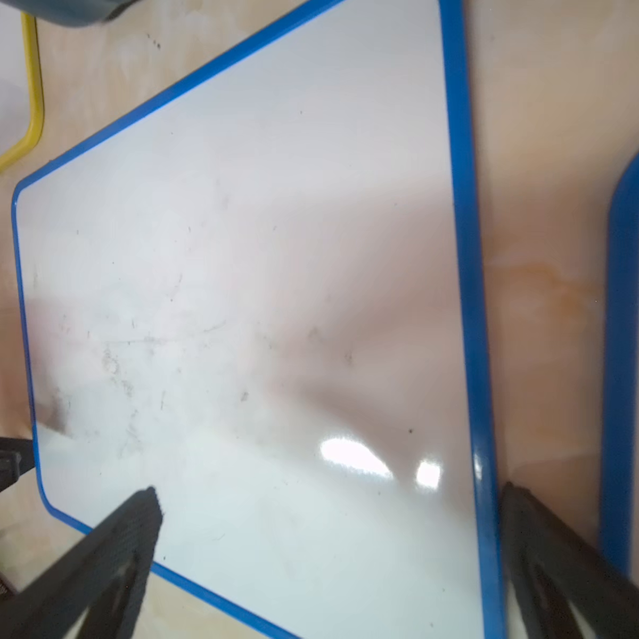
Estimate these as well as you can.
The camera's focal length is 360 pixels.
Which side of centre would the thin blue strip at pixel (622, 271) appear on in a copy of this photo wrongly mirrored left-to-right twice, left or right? right
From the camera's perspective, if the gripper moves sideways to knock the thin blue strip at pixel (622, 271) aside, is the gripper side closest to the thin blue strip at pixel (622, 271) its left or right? right
